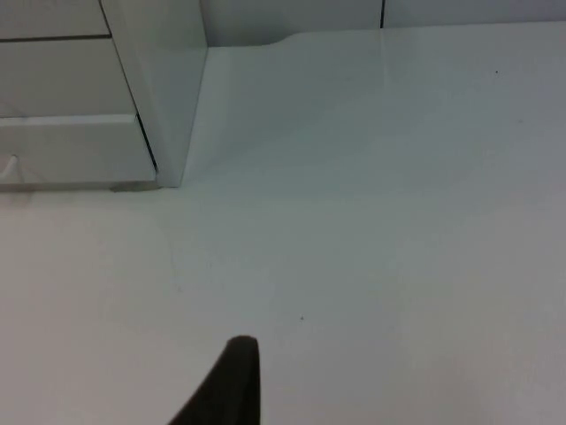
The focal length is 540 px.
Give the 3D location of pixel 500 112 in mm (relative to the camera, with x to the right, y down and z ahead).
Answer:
(242, -128, 601)

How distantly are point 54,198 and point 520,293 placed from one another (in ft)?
1.49

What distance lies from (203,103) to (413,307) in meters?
0.36

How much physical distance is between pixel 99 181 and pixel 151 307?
160 mm

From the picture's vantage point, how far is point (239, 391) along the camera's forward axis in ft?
0.30

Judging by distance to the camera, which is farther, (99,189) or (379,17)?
(379,17)

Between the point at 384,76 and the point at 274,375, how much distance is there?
404 mm

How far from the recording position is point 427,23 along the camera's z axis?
2.373 feet

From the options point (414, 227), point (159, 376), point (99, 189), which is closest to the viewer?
point (159, 376)

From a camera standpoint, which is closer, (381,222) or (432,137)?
(381,222)

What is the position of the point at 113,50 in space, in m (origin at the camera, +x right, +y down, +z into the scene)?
(-0.134, -0.142, 0.434)

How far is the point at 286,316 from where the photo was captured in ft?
1.48

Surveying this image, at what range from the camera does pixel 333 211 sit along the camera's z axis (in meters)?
0.52

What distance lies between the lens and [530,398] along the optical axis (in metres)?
0.40

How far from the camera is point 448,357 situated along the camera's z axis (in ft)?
1.38

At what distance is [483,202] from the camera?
0.52m

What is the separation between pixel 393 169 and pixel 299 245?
0.14m

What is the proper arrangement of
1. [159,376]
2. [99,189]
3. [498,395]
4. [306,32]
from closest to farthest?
[498,395]
[159,376]
[99,189]
[306,32]

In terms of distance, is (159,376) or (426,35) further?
(426,35)

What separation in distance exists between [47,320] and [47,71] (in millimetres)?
209

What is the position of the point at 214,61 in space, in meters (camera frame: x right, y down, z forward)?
(-0.088, -0.216, 0.702)

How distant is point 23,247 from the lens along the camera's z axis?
51.8 centimetres

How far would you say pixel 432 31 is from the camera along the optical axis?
0.71 metres
